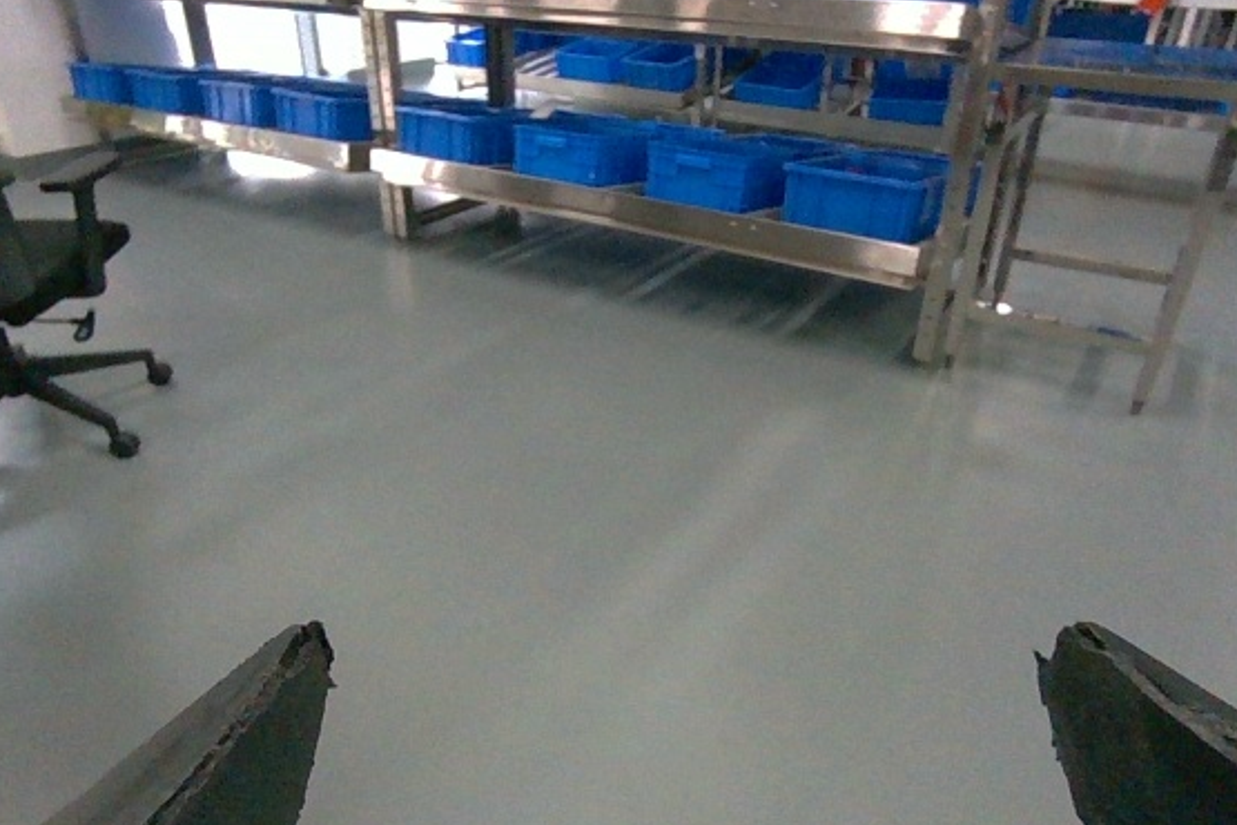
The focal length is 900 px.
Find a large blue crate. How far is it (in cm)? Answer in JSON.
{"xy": [879, 195], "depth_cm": 219.6}
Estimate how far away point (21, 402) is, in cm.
222.9
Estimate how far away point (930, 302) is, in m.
2.34
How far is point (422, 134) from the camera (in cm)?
290.7
